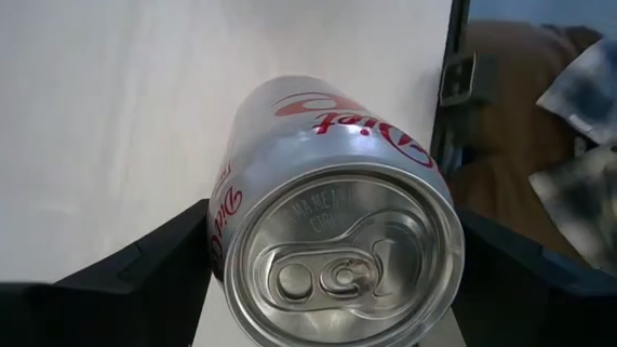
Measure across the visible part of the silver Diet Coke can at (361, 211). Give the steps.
Real size ≈ 5.9 cm
Edge pixels: (208, 211), (454, 211)
Size in pixels = 454 - 208 = 246 px
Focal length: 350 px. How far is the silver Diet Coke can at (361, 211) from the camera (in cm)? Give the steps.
Distance from the camera = focal length * real size / size in pixels = 350 * 5.9 / 246 = 8.4 cm
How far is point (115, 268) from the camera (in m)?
0.065
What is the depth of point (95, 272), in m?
0.064
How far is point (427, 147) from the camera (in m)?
0.362
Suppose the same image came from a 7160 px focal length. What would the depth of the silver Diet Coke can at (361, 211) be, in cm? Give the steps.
Distance from the camera = focal length * real size / size in pixels = 7160 * 5.9 / 246 = 171.7 cm
